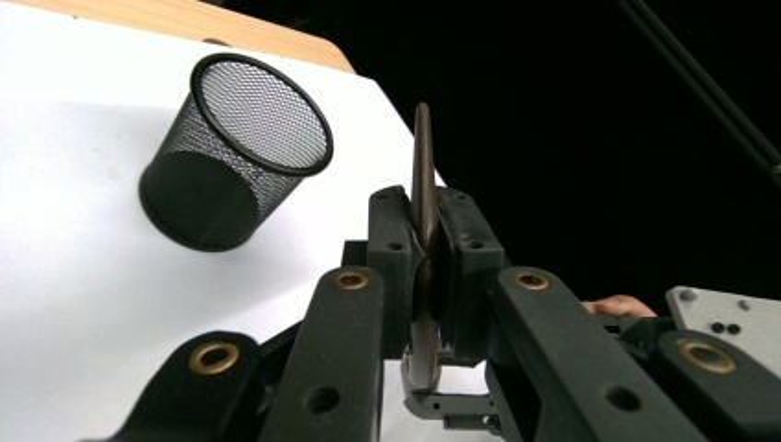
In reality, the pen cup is 0.08 metres wide.
